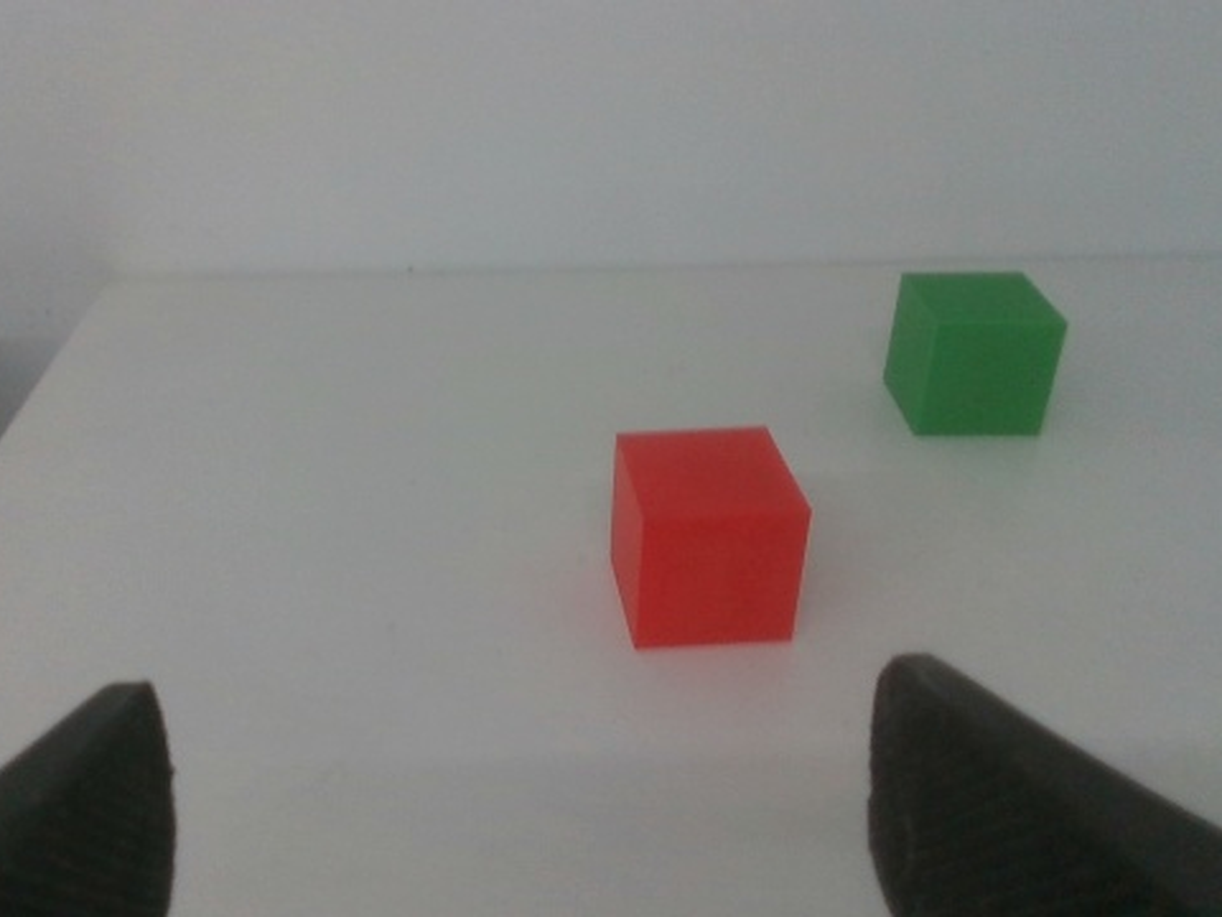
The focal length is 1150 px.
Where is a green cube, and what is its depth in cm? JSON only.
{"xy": [978, 332], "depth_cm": 45.1}
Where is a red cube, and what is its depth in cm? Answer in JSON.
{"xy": [711, 510], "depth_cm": 33.9}
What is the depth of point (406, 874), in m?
0.293
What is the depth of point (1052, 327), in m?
0.447
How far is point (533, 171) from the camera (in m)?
0.611
